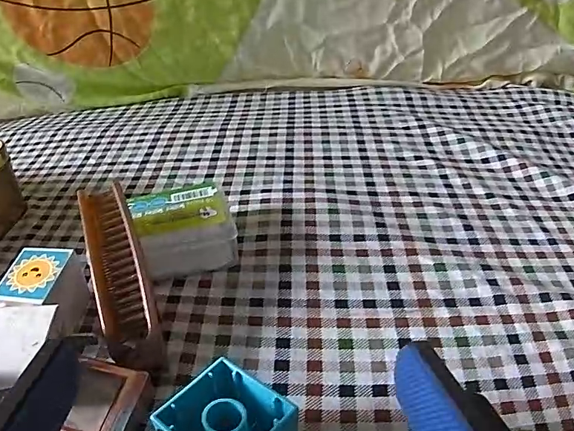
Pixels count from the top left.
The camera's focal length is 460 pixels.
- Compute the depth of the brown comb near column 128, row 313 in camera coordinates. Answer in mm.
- 188mm.
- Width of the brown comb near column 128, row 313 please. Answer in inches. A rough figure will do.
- 1in.
